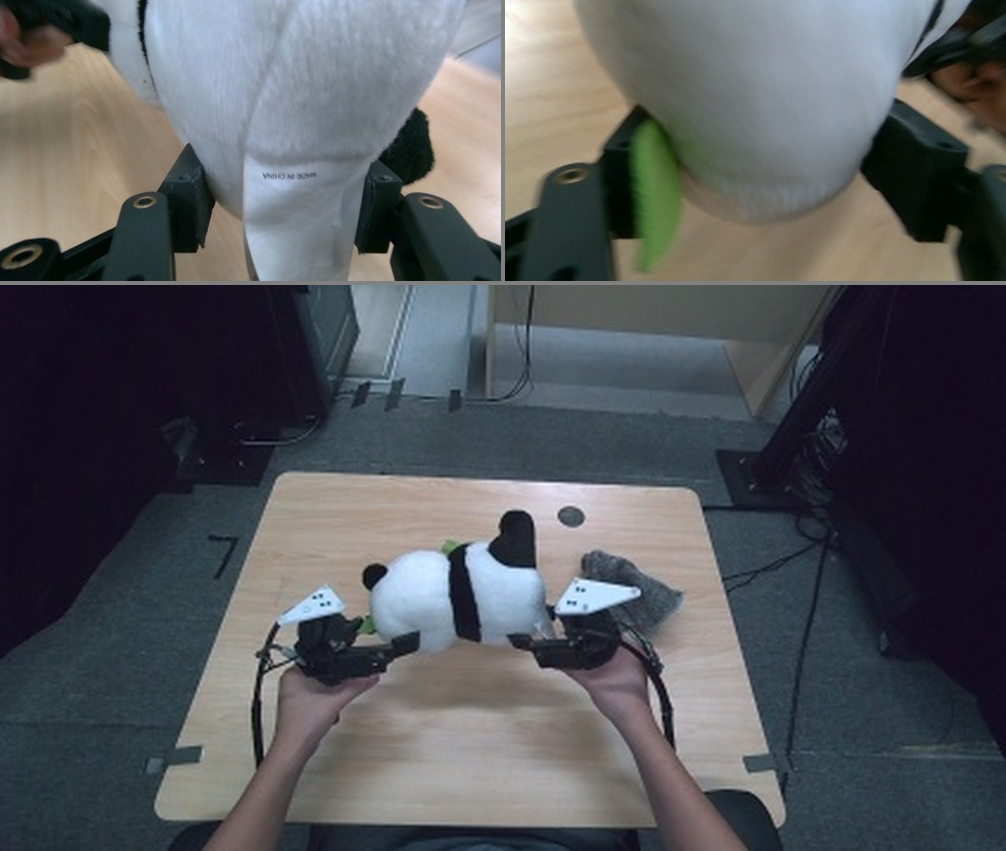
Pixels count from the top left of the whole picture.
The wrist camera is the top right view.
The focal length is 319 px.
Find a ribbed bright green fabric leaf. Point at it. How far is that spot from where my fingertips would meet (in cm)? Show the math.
Where the fingertips would meet: pixel (761, 131), depth ~ 11.4 cm
Ribbed bright green fabric leaf: pixel (653, 191), depth ~ 7.4 cm
Forward = object depth - fingertip depth = 7.4 - 11.4 = -4.0 cm
Right of the fingertips ~ -2.9 cm
Down from the fingertips ~ 1.2 cm
Distance = sqrt(forward**2 + right**2 + down**2) = sqrt((-4.0)**2 + (-2.9)**2 + 1.2**2) = 5.1 cm
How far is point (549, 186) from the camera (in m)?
0.07
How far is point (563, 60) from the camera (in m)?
0.24
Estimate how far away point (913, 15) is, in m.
0.08
